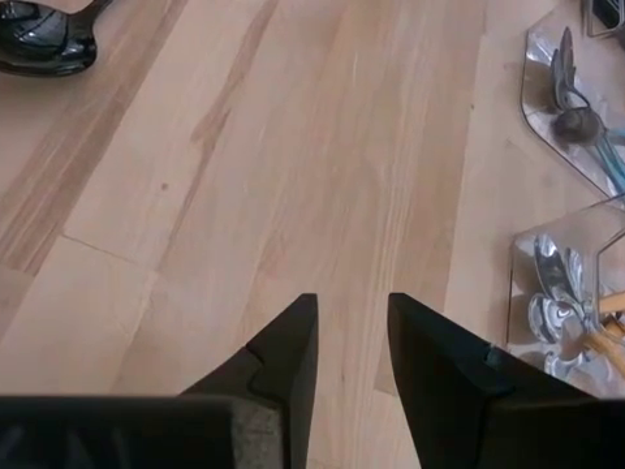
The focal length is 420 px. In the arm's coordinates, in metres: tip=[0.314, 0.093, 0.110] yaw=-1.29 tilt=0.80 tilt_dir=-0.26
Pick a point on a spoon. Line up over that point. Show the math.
Spoon: pixel (29, 39)
Where the gripper would land: (218, 335)
Offset right in the picture ≈ -0.098 m
Offset up in the picture ≈ 0.115 m
Picture right, in the arm's axes = (cos(yaw), sin(yaw)) = (cos(-1.29), sin(-1.29)) = (0.277, -0.961)
Picture up, in the arm's axes = (-sin(yaw), cos(yaw)) = (0.961, 0.277)
Move = offset right × picture right + offset up × picture up = -0.098 × (0.277, -0.961) + 0.115 × (0.961, 0.277) = (0.083, 0.126) m
Goal = tip + move = (0.314, 0.093) + (0.083, 0.126) = (0.397, 0.219) m
Length of the move = √(0.083² + 0.126²) = 0.151 m
Lined up already (within 0.02 m)? 0.151 ≥ 0.02, so no
